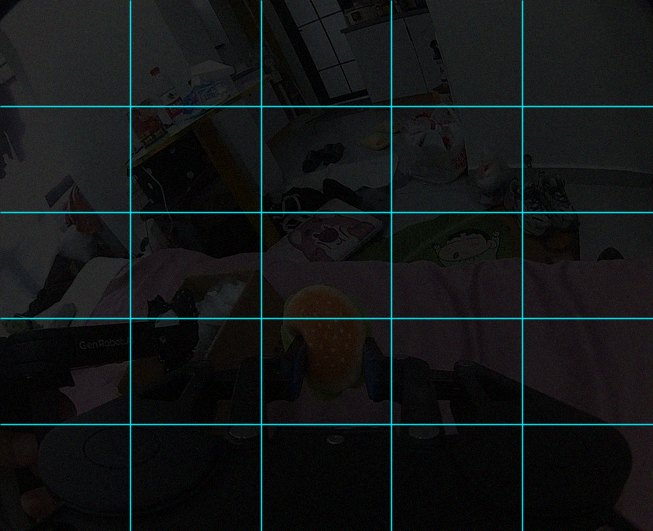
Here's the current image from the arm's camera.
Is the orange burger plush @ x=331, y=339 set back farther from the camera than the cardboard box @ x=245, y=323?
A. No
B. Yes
A.
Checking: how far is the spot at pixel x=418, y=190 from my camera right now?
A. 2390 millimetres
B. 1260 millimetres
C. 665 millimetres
B.
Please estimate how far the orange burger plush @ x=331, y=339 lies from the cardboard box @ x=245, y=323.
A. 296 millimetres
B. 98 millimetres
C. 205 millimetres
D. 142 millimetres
C.
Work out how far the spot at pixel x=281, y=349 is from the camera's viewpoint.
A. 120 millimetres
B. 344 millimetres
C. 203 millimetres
B.
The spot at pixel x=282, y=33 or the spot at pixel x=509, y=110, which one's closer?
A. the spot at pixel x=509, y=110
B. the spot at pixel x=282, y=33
A.
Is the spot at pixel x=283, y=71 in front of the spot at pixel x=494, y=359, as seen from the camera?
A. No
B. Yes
A.
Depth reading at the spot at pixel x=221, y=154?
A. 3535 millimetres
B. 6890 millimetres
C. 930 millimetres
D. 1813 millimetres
C.
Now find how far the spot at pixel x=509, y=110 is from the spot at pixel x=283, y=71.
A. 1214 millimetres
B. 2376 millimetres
B.
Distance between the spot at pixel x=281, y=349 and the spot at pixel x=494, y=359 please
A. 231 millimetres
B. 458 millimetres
A.
